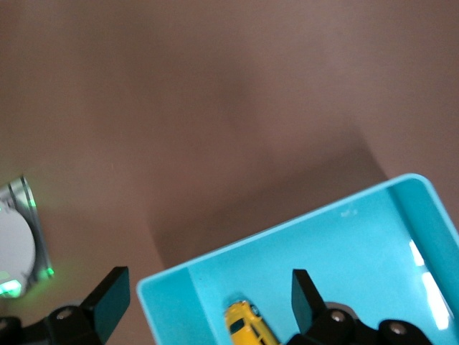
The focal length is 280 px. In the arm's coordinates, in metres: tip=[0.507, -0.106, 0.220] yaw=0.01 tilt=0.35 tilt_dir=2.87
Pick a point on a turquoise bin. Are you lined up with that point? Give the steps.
Turquoise bin: pixel (378, 251)
Where the gripper would land: (275, 214)
Gap right in the picture ≈ 0.124 m
Gap up in the picture ≈ -0.039 m
Picture right, in the arm's axes = (cos(yaw), sin(yaw)) = (cos(0.01), sin(0.01)) = (1.000, 0.010)
Picture up, in the arm's axes = (-sin(yaw), cos(yaw)) = (-0.010, 1.000)
Move = gap right × picture right + gap up × picture up = 0.124 × (1.000, 0.010) + (-0.039) × (-0.010, 1.000) = (0.124, -0.038) m
New position = tip + move = (0.507, -0.106) + (0.124, -0.038) = (0.631, -0.144) m
Length of the move = √(0.124² + (-0.038)²) = 0.130 m
Lined up (within 0.02 m)? 0.130 ≥ 0.02, so no
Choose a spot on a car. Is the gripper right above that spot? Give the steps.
Car: pixel (247, 328)
Where the gripper would land: (275, 214)
Gap right in the picture ≈ -0.030 m
Gap up in the picture ≈ -0.140 m
Picture right, in the arm's axes = (cos(yaw), sin(yaw)) = (cos(0.01), sin(0.01)) = (1.000, 0.010)
Picture up, in the arm's axes = (-sin(yaw), cos(yaw)) = (-0.010, 1.000)
Move = gap right × picture right + gap up × picture up = -0.030 × (1.000, 0.010) + (-0.140) × (-0.010, 1.000) = (-0.029, -0.140) m
New position = tip + move = (0.507, -0.106) + (-0.029, -0.140) = (0.478, -0.246) m
Length of the move = √((-0.029)² + (-0.140)²) = 0.143 m
Lined up (within 0.02 m)? 0.143 ≥ 0.02, so no
